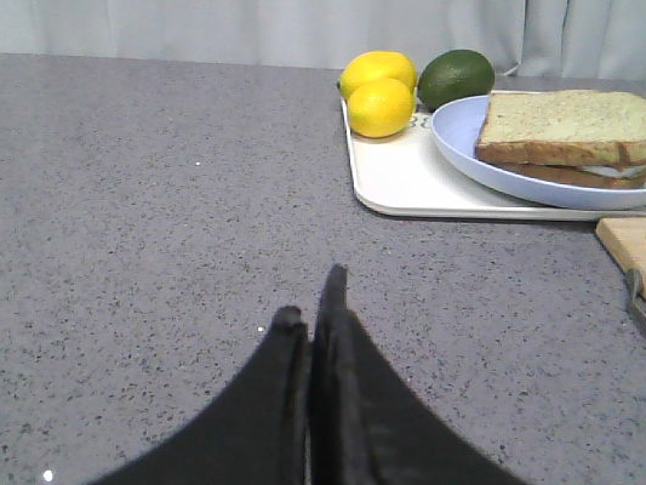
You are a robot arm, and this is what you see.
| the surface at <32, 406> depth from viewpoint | 31 cm |
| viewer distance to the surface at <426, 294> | 40 cm |
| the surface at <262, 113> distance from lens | 64 cm |
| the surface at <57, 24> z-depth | 72 cm |
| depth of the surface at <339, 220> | 47 cm |
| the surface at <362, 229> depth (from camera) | 46 cm |
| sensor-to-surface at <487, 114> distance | 54 cm |
